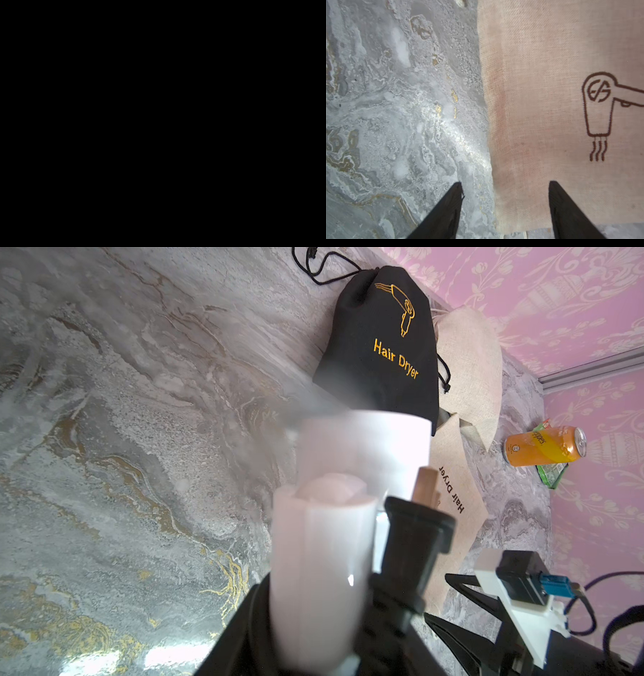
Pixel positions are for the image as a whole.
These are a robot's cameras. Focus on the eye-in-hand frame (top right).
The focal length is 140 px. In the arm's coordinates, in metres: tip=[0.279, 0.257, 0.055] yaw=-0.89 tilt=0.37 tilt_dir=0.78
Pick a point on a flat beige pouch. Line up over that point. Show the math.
Flat beige pouch: pixel (564, 93)
Going straight down, the gripper lands at: (506, 160)
Error right in the picture: about 0.051 m
Error up in the picture: about 0.060 m
Picture right, in the arm's axes = (cos(yaw), sin(yaw)) = (cos(-0.89), sin(-0.89)) = (0.629, -0.777)
Picture up, in the arm's axes = (-sin(yaw), cos(yaw)) = (0.777, 0.629)
Move = error right * picture right + error up * picture up = 0.051 * (0.629, -0.777) + 0.060 * (0.777, 0.629) = (0.079, -0.002) m
Goal = tip + move = (0.279, 0.257) + (0.079, -0.002) = (0.358, 0.255) m
Distance to move = sqrt(0.079^2 + (-0.002)^2) = 0.079 m
Lined up before moving (within 0.02 m)? 0.079 >= 0.02, so no
